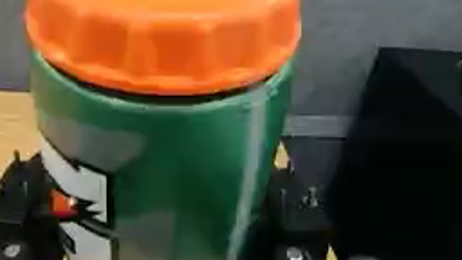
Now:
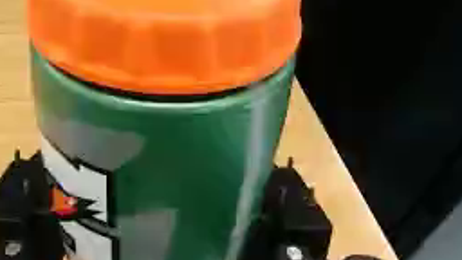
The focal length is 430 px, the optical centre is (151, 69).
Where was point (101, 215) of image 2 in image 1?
moved
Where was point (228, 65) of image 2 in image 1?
moved
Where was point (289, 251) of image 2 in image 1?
on the gripper
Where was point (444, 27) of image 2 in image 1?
out of view
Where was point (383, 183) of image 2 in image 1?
out of view
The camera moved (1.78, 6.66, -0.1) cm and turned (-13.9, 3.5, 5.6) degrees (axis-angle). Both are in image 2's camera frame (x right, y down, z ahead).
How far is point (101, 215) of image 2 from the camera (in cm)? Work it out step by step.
Same point in image 1: it moved, so can't triangulate
Depth ≈ 11.5 cm
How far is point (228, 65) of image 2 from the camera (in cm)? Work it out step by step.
Same point in image 1: it moved, so can't triangulate
Depth ≈ 9.0 cm
